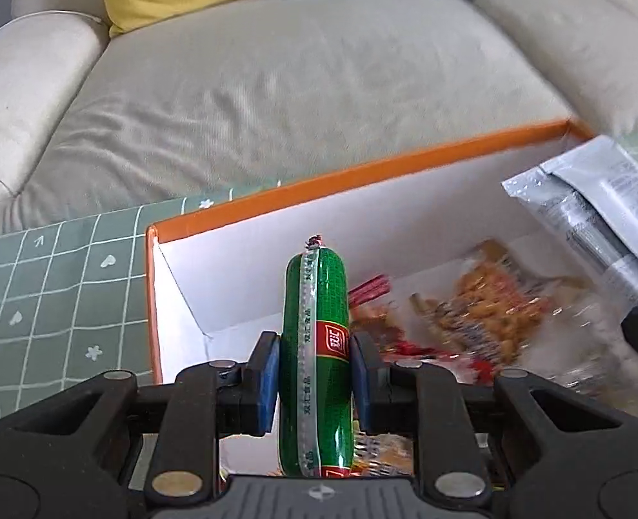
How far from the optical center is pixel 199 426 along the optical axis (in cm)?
7.8

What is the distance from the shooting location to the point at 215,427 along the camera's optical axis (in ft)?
0.26

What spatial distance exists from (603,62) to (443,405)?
2.284 feet

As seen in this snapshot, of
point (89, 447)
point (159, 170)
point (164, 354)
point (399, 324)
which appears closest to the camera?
point (89, 447)

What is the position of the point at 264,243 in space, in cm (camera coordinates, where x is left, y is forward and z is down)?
(3.3, 29.7, -1.0)

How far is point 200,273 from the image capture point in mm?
299

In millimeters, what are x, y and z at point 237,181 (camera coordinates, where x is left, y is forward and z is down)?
(86, 499, -82)

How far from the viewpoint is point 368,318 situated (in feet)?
1.08

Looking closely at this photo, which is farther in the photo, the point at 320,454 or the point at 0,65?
the point at 0,65

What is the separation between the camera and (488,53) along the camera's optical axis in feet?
1.97

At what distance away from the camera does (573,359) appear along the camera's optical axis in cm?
27.5

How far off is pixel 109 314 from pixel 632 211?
1.206ft

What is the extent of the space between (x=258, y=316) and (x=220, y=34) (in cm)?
55.7

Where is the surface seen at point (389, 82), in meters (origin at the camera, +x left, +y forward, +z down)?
(-0.087, 0.562, -0.217)

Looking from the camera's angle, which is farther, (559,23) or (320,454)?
(559,23)

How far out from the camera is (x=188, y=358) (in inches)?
10.77

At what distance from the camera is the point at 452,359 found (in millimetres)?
281

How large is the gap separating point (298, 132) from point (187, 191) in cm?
13.8

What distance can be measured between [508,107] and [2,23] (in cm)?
138.1

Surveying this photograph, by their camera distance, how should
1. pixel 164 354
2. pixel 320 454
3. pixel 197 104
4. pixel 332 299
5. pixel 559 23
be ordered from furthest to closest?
1. pixel 559 23
2. pixel 197 104
3. pixel 164 354
4. pixel 332 299
5. pixel 320 454

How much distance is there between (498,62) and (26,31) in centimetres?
87.8

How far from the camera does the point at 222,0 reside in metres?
0.83

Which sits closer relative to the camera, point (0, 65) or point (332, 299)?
point (332, 299)
